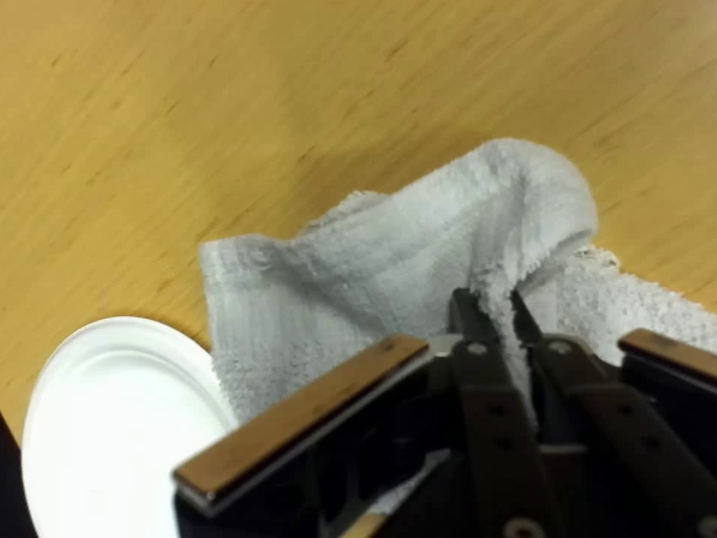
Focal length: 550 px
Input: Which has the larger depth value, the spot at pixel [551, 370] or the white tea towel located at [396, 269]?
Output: the white tea towel located at [396, 269]
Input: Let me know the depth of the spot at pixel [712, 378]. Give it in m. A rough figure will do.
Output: 0.10m
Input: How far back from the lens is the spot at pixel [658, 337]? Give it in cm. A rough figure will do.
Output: 12cm
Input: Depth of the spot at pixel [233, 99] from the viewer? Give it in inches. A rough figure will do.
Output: 10in
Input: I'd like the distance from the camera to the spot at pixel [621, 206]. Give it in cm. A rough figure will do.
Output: 19cm
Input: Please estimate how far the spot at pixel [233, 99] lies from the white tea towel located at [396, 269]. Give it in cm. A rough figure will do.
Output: 12cm
